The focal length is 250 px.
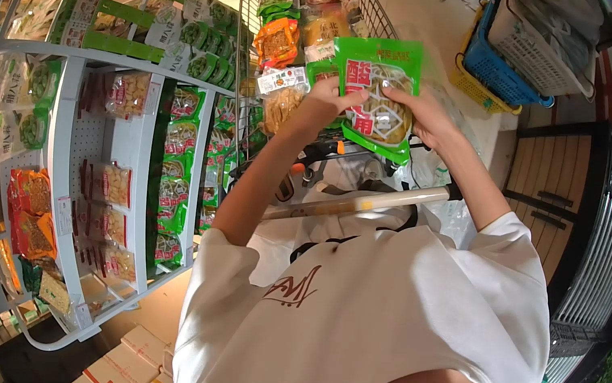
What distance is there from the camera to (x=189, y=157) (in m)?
0.90

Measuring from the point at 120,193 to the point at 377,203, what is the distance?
76.7 cm

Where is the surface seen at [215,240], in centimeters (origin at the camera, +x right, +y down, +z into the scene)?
(-12.2, 6.7, 31.6)

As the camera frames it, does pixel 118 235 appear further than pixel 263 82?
Yes

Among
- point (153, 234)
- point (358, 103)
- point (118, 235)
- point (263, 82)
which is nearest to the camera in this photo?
point (358, 103)

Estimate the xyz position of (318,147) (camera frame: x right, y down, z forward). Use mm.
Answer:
(26, -87, 485)

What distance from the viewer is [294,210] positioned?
48.2cm

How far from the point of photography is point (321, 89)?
345mm

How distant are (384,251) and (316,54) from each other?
0.65m

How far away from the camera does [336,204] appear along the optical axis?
1.509ft

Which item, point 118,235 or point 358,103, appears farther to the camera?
point 118,235

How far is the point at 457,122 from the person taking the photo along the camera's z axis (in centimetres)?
115.2

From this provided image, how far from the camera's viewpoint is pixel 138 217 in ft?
2.12

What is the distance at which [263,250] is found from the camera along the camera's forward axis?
1609mm

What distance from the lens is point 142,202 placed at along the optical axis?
65.5 cm

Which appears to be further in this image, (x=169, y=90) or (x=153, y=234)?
(x=153, y=234)

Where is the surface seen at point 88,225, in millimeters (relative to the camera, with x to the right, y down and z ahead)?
(-775, 112, 621)

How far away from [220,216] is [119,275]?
71.2 cm

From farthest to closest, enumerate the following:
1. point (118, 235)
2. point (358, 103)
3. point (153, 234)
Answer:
1. point (153, 234)
2. point (118, 235)
3. point (358, 103)

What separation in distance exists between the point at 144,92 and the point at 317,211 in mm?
604

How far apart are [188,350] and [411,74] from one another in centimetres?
45.0

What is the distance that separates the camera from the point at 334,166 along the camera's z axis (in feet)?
4.64

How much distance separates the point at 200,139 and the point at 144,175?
296mm
